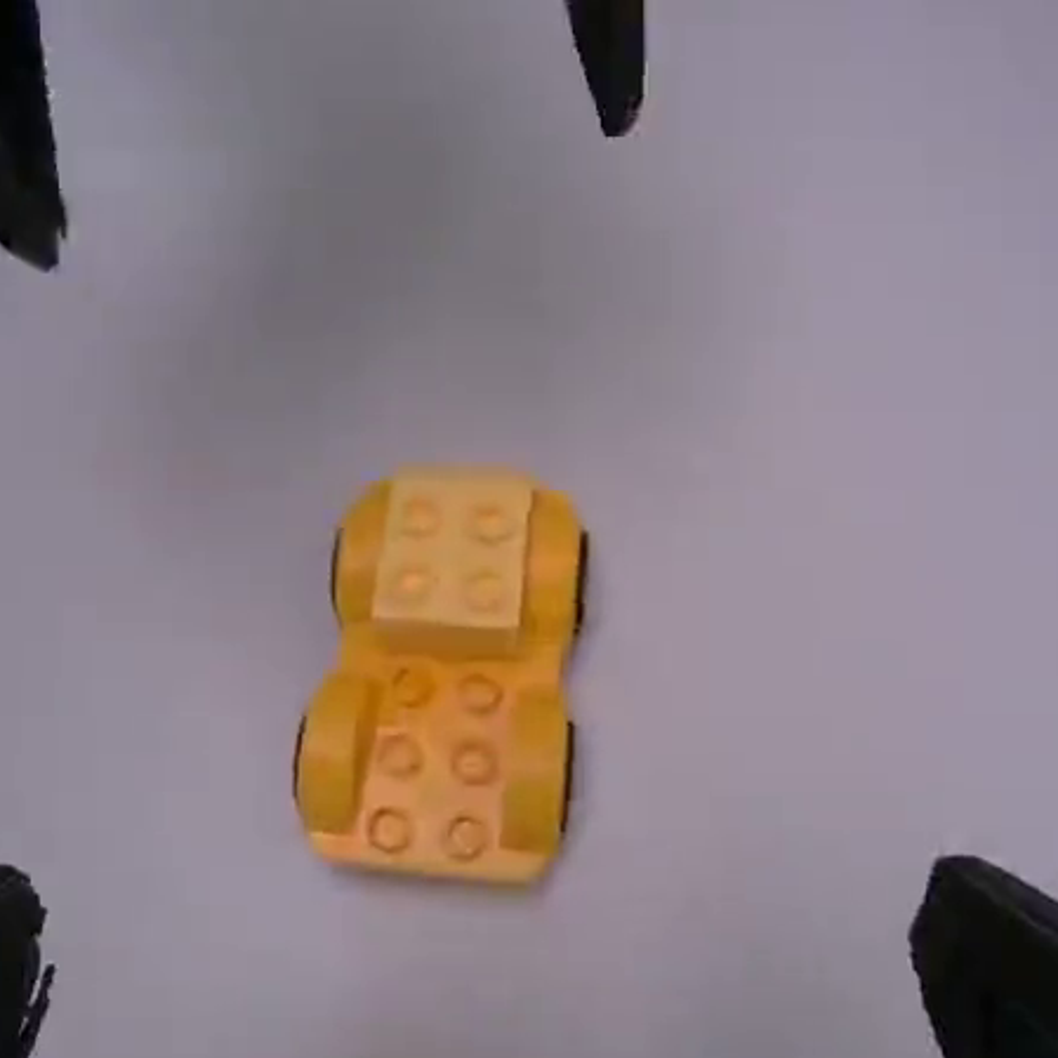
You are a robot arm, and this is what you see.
Question: Estimate the car's real width, not how big it looks in the image.
1. 5.3 centimeters
2. 3.2 centimeters
Answer: 1

Question: how long is the car actually, not in the image
1. 9.0 centimeters
2. 2.8 centimeters
3. 5.0 centimeters
Answer: 1

Question: Give me the depth of the paler cabin block.
1. 12.4 centimeters
2. 20.2 centimeters
Answer: 2

Question: Please report the distance between the lens and the car.
1. 6.4 centimeters
2. 20.1 centimeters
3. 3.6 centimeters
4. 11.3 centimeters
Answer: 2

